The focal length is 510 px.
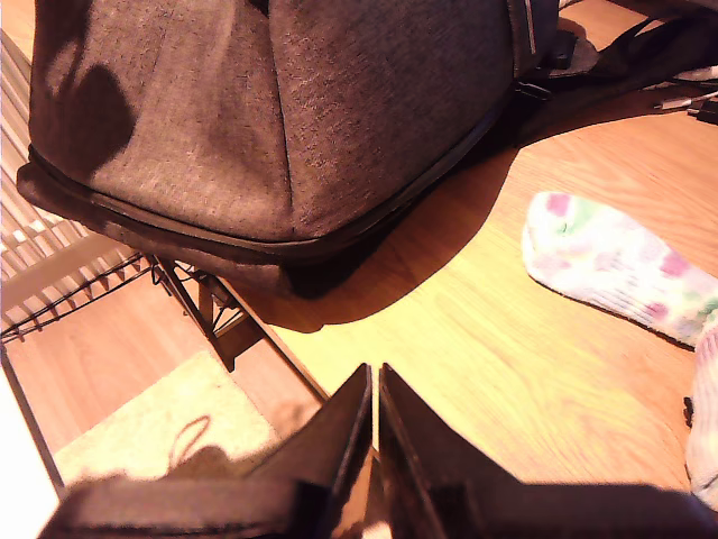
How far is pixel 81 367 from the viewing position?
1183 mm

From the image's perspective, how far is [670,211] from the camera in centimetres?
38.2

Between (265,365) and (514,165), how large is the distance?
866 millimetres

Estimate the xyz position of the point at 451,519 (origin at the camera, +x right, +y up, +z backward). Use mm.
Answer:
(10, -30, -63)

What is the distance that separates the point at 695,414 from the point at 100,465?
108.7cm

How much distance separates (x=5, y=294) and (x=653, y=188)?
1.326 m

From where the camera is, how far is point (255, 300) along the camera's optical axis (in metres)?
0.359

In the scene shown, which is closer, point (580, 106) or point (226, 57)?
point (226, 57)

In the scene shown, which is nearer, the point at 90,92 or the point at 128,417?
the point at 90,92

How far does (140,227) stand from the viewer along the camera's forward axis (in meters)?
0.321

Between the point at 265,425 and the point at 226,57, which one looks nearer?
the point at 226,57

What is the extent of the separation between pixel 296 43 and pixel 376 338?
181mm

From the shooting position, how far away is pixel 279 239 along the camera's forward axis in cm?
28.4

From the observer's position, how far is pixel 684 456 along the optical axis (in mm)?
273

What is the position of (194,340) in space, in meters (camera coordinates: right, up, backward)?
(-0.408, -0.162, -1.207)

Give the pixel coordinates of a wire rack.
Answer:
[67, 282]

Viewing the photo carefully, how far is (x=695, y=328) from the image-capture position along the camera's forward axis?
0.298 meters

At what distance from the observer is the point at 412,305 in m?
0.347
